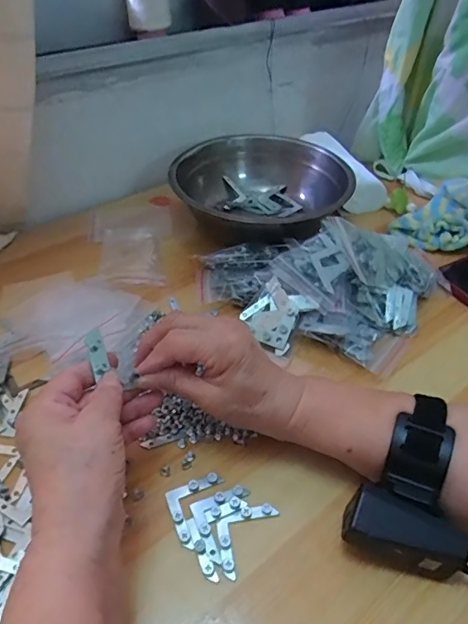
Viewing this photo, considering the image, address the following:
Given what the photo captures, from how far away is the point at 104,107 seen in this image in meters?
0.576

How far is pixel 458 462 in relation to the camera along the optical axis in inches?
11.83

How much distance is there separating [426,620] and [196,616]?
136 mm

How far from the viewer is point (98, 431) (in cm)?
25.8

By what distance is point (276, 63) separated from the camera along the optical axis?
694 mm

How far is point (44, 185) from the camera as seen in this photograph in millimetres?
580

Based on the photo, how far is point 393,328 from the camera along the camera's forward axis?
1.464ft

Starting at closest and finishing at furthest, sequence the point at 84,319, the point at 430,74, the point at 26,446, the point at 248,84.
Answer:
the point at 26,446, the point at 84,319, the point at 430,74, the point at 248,84

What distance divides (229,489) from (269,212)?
0.378m

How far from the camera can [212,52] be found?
624 mm

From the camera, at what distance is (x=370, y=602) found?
11.14 inches

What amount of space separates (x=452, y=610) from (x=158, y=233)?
46.6cm

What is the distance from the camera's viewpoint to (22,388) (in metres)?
0.397

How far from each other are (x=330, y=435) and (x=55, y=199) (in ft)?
1.511

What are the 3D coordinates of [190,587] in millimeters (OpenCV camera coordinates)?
(-27, 170, 290)

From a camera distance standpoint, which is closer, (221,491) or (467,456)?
(467,456)

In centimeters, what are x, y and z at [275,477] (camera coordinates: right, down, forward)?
(3.0, 11.9, 33.8)

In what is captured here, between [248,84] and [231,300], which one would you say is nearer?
[231,300]

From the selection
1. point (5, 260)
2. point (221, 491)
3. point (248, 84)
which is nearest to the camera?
point (221, 491)

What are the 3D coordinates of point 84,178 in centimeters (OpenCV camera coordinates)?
(-19.1, -17.0, 60.1)

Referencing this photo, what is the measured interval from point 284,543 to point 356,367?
166 millimetres

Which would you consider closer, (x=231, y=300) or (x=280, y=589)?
(x=280, y=589)

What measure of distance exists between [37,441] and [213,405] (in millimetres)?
111
